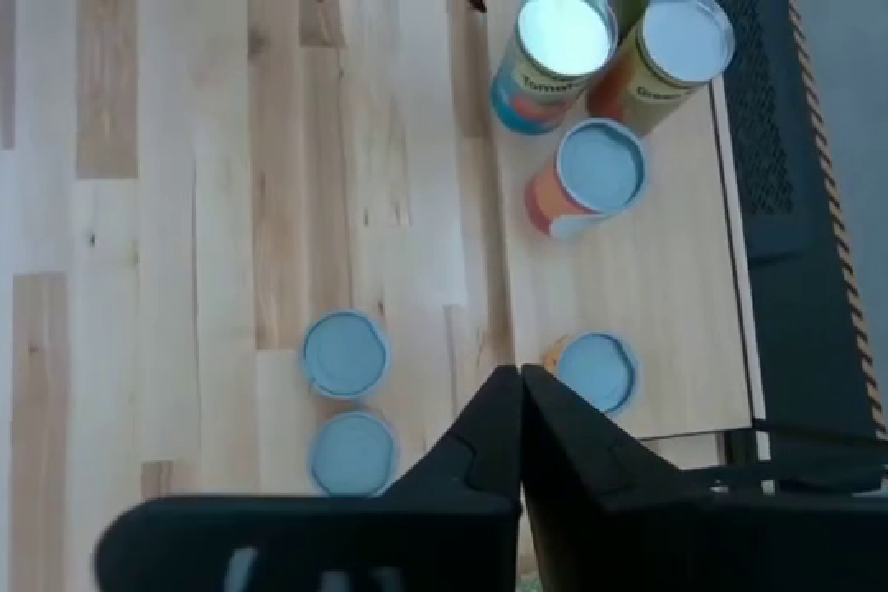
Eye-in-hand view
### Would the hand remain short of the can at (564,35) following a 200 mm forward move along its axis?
Yes

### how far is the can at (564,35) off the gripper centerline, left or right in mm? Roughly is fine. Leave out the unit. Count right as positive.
53

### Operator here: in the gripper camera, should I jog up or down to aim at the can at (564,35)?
up

